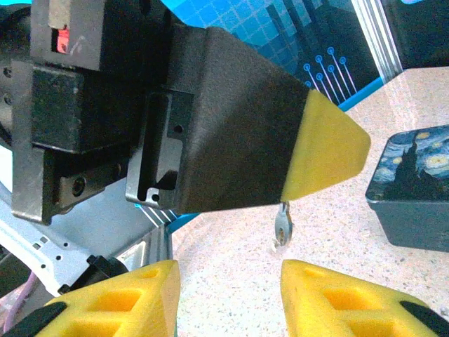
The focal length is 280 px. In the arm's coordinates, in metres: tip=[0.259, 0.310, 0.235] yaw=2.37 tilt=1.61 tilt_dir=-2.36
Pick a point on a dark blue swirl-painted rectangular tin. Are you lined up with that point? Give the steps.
Dark blue swirl-painted rectangular tin: at (407, 192)
Spot straight below the gripper: (229, 273)
Gap right in the picture ≈ 0.123 m
Gap up in the picture ≈ 0.170 m
Picture right, in the arm's axes = (cos(yaw), sin(yaw)) = (cos(2.37), sin(2.37)) = (-0.717, 0.697)
Picture up, in the arm's axes = (-sin(yaw), cos(yaw)) = (-0.697, -0.717)
Move = gap right × picture right + gap up × picture up = 0.123 × (-0.717, 0.697) + 0.170 × (-0.697, -0.717) = (-0.207, -0.036) m
Target = tip + move = (0.259, 0.310) + (-0.207, -0.036) = (0.052, 0.274) m
Length of the move = √((-0.207)² + (-0.036)²) = 0.210 m
Lined up (within 0.02 m)? 0.210 ≥ 0.02, so no
